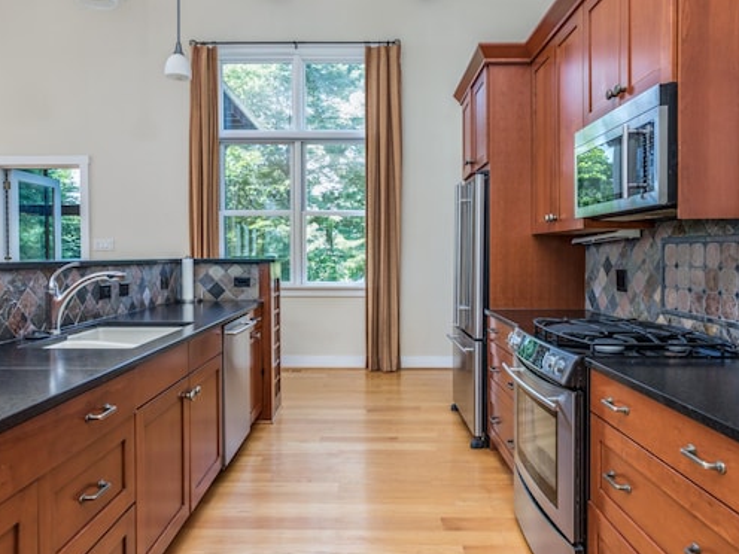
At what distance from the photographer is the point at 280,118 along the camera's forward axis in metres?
5.19

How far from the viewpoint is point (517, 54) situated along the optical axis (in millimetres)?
3023

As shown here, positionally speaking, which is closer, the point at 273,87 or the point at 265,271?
the point at 265,271

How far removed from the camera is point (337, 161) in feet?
17.1

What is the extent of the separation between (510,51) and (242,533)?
9.58 feet

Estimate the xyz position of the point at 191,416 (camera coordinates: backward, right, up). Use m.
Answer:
(-2.08, -0.74, -0.58)

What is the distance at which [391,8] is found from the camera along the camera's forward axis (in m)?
5.03

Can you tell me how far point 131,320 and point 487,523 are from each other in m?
1.88

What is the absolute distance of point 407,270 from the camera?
16.9 feet

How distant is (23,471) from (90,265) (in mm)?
1495

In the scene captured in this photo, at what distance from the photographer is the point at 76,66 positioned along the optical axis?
5.05 metres

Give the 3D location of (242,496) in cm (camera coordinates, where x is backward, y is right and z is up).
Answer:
(-246, -62, -107)

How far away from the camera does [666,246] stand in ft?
7.45

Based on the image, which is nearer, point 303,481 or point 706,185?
point 706,185

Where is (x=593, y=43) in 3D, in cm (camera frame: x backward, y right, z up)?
(-227, 99, 103)

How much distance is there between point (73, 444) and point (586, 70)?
2.46 m

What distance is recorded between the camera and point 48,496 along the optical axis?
112 centimetres

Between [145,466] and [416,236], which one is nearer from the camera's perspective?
[145,466]

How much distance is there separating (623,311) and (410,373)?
264 centimetres

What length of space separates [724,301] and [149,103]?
16.8 feet

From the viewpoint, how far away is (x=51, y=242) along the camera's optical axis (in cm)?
559

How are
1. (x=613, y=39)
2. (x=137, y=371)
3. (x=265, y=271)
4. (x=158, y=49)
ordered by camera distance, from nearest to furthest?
(x=137, y=371), (x=613, y=39), (x=265, y=271), (x=158, y=49)

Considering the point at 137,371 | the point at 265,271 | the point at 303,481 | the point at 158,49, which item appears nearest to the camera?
the point at 137,371
